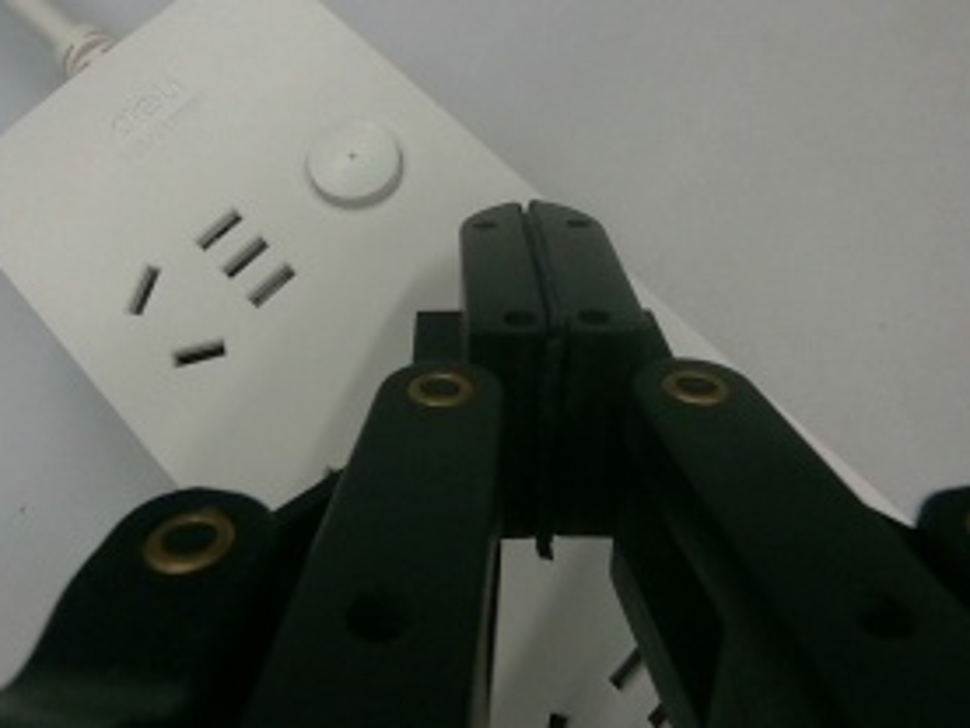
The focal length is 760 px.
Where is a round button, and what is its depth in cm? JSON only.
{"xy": [355, 152], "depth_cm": 11.8}
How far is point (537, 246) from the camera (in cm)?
9.9
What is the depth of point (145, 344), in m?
0.112
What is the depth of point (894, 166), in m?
0.150
